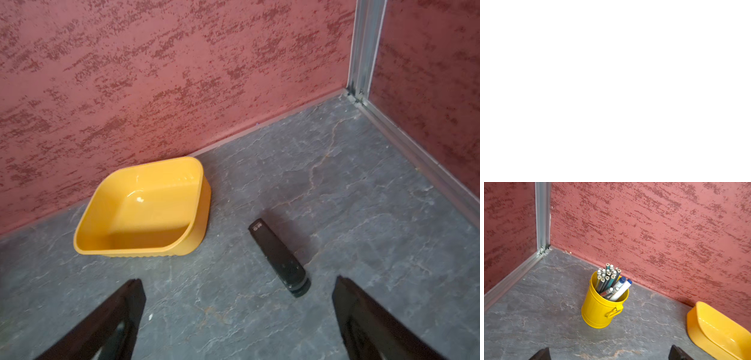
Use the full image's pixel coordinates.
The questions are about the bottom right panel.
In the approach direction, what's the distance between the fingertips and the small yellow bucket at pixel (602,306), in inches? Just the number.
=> 6.3
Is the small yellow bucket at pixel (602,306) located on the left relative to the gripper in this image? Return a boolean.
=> True
